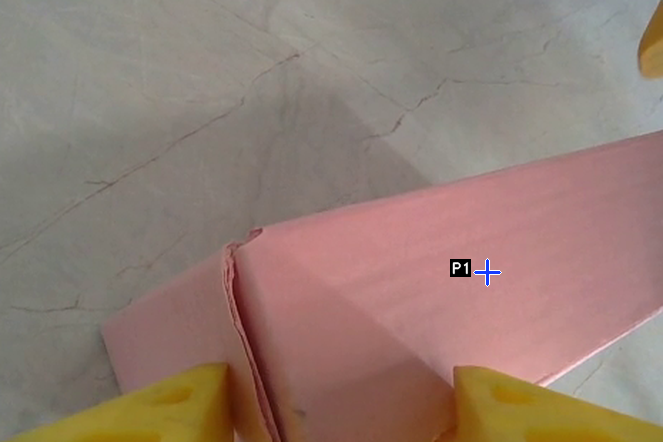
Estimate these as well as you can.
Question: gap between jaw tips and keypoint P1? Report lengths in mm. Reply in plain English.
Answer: The distance from the fingertips to keypoint P1 is 35 millimetres.

